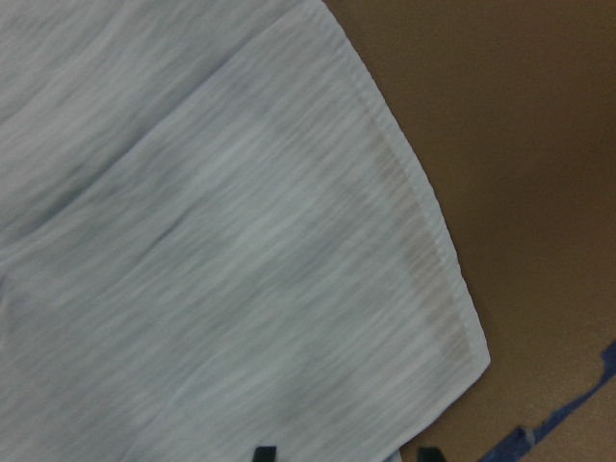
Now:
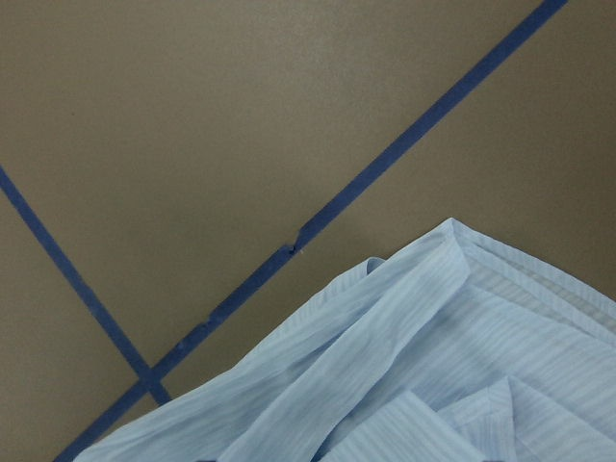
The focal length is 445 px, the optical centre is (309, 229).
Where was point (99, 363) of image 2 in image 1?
out of view
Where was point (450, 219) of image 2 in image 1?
out of view
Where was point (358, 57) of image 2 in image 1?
out of view
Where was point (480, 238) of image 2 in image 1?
out of view
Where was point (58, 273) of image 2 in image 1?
out of view
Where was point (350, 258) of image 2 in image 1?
out of view
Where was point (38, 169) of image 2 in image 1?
out of view
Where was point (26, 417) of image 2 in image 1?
out of view
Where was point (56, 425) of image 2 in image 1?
out of view
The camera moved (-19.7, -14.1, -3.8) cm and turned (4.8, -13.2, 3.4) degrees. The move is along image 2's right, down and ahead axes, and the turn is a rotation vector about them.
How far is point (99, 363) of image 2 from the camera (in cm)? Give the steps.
In image 1: out of view, so can't triangulate
Depth ≈ 29.1 cm
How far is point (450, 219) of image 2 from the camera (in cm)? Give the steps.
In image 1: out of view, so can't triangulate
Depth ≈ 25.3 cm
